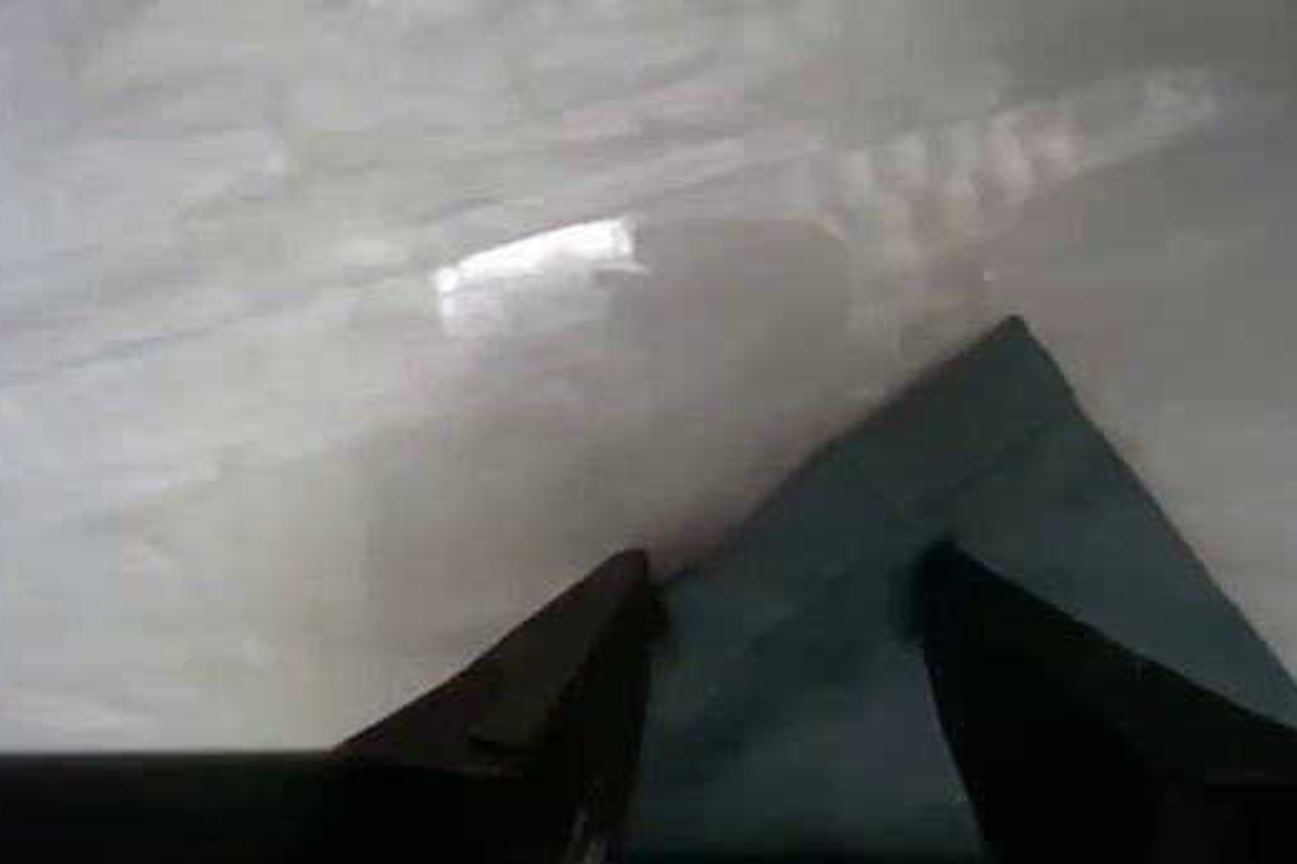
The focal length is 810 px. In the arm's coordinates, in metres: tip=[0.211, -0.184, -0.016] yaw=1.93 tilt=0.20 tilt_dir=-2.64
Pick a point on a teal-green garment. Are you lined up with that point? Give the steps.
Teal-green garment: at (794, 772)
Going straight down, the gripper lands at: (784, 591)
Gap right in the picture: about 0.002 m
Gap up in the picture: about -0.026 m
Picture right, in the arm's axes = (cos(yaw), sin(yaw)) = (cos(1.93), sin(1.93)) = (-0.352, 0.936)
Picture up, in the arm's axes = (-sin(yaw), cos(yaw)) = (-0.936, -0.352)
Move = gap right * picture right + gap up * picture up = 0.002 * (-0.352, 0.936) + (-0.026) * (-0.936, -0.352) = (0.024, 0.011) m
Goal = tip + move = (0.211, -0.184) + (0.024, 0.011) = (0.235, -0.173) m
Length of the move = sqrt(0.024^2 + 0.011^2) = 0.026 m
Lined up (within 0.02 m)? 0.026 >= 0.02, so no
